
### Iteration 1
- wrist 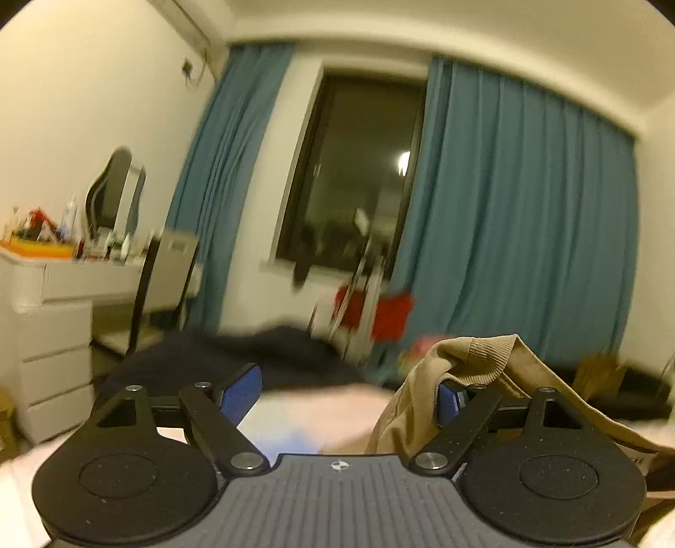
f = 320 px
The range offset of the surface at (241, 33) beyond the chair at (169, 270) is 0.28 m.

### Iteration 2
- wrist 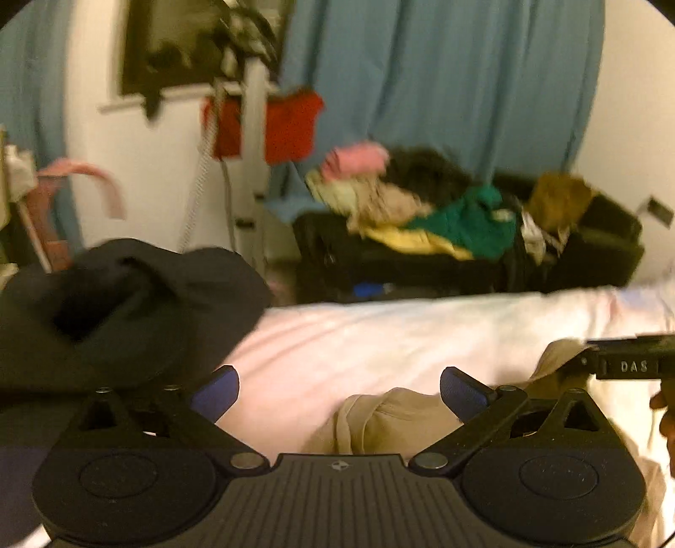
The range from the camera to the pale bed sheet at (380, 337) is 0.31 m.
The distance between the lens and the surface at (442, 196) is 0.97 m.

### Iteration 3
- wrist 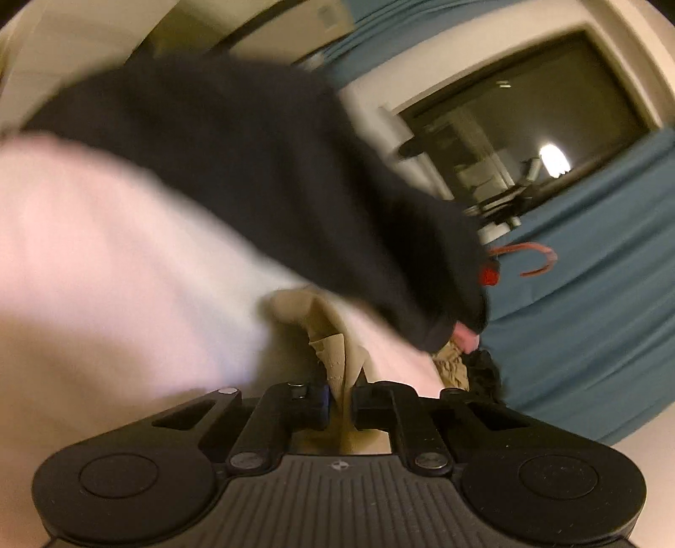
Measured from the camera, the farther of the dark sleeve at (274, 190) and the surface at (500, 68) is the surface at (500, 68).
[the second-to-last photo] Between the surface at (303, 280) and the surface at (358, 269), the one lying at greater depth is the surface at (303, 280).
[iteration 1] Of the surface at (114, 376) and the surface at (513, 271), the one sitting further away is the surface at (513, 271).
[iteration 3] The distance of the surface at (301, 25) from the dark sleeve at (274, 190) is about 0.93 m.
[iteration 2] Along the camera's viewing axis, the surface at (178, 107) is 0.95 m out.
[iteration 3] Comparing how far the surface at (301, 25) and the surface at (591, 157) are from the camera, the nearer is the surface at (301, 25).
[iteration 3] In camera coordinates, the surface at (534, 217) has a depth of 1.23 m.
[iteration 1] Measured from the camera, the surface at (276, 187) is 1.89 m away.
